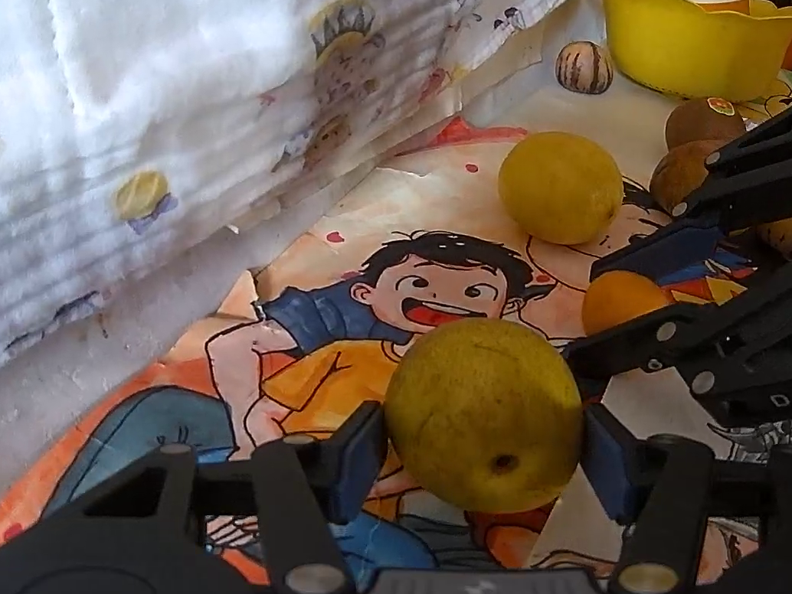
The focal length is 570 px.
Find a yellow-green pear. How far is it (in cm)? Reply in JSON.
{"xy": [486, 416], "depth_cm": 11.6}
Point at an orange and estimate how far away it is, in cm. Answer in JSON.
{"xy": [620, 301], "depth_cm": 19.9}
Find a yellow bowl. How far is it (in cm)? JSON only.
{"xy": [700, 41], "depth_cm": 41.8}
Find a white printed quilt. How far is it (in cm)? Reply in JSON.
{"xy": [210, 14], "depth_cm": 11.5}
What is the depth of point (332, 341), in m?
0.21
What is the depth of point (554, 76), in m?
0.49
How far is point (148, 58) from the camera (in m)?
0.10
